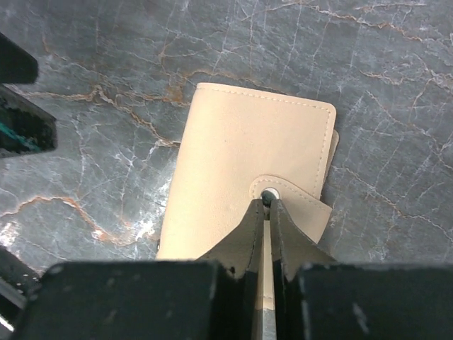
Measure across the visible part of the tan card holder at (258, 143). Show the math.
Actual size ≈ 7.6 cm
Edge pixels: (176, 169), (320, 194)
Size in the image = √((320 − 176)² + (194 − 169)²) = 146 px
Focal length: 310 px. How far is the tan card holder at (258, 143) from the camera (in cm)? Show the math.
Depth = focal length × actual size ÷ size in the image = 310 × 7.6 ÷ 146 = 16.1 cm
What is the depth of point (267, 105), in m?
0.16
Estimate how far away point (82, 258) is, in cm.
17.8
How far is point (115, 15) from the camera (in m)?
0.17
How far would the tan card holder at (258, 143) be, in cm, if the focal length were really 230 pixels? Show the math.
Depth = focal length × actual size ÷ size in the image = 230 × 7.6 ÷ 146 = 12.0 cm
